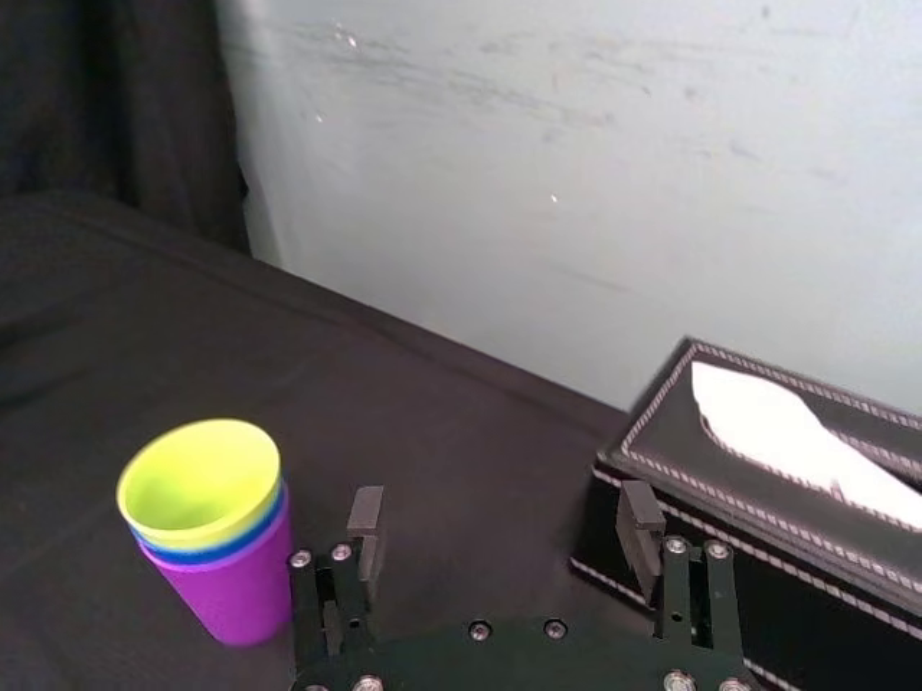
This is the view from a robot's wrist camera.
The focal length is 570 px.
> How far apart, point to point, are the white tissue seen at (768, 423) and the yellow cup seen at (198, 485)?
273 mm
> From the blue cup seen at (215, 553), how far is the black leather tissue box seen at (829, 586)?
243 mm
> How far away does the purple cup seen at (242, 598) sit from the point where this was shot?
251 mm
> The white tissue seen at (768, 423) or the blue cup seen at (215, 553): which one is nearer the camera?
The blue cup
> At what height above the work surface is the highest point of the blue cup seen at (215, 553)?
91 mm
